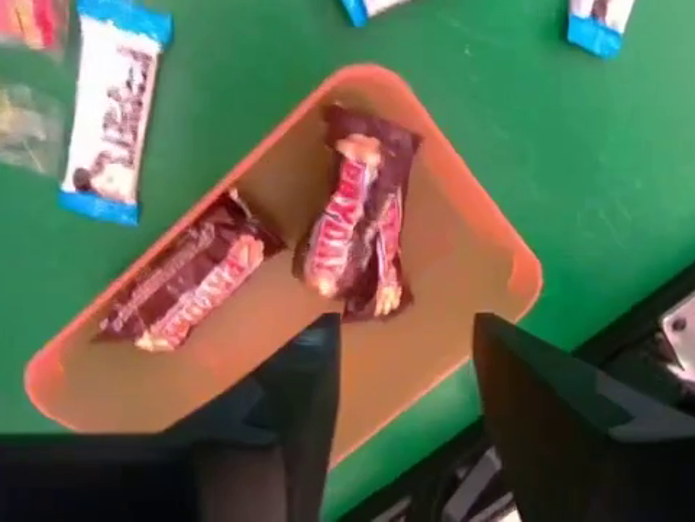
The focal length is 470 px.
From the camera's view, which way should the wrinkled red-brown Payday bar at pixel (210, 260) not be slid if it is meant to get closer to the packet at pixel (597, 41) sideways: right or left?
Left
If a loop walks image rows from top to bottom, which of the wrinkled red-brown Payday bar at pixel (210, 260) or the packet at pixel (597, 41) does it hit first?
The packet
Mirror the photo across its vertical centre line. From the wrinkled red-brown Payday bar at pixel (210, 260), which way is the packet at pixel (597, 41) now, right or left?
Left
